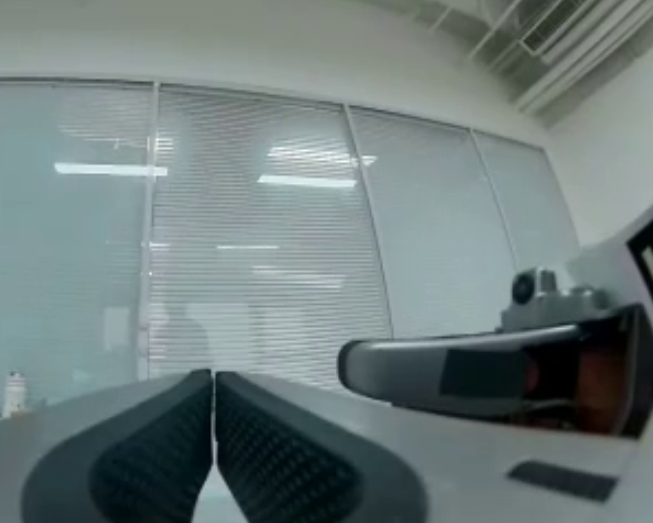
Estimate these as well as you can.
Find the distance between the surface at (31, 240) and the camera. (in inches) 38.1 in.
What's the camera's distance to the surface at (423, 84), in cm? 225.3 cm.
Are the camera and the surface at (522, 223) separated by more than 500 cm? No.
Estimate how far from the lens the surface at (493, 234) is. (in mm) 2132 mm.
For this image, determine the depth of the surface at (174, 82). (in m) 1.387 m.
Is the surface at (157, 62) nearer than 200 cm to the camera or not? Yes.
